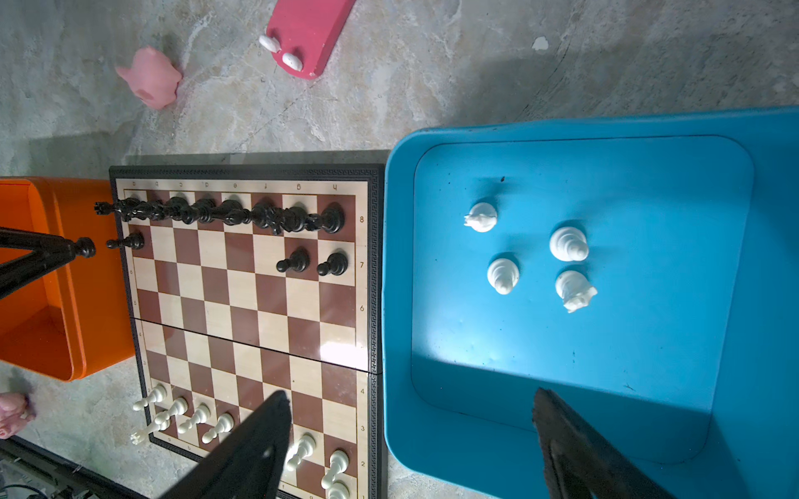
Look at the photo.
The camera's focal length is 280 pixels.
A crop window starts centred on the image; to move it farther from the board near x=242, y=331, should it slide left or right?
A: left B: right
B
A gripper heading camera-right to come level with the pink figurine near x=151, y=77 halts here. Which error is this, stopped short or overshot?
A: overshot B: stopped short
A
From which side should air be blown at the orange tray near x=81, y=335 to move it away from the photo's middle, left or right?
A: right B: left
A
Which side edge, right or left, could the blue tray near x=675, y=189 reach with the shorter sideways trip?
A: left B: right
B
